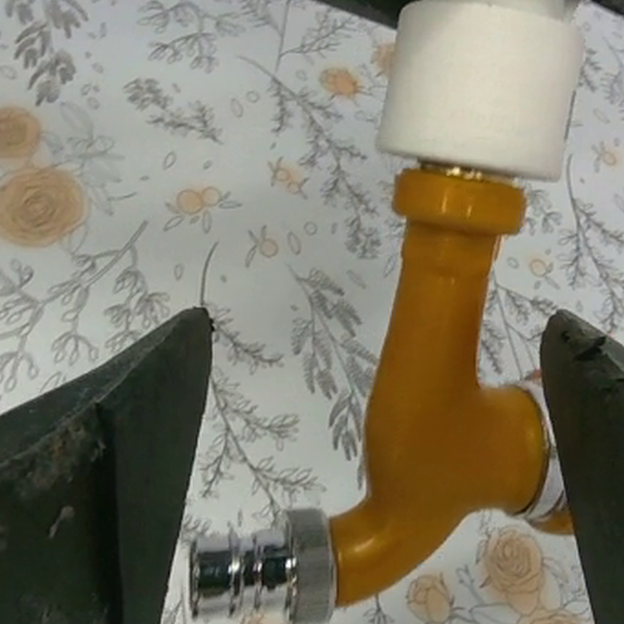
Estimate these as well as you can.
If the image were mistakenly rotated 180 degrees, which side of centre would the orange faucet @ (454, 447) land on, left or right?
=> left
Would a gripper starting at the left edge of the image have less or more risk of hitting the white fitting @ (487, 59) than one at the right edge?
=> less
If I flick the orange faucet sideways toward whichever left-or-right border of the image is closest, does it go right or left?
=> right
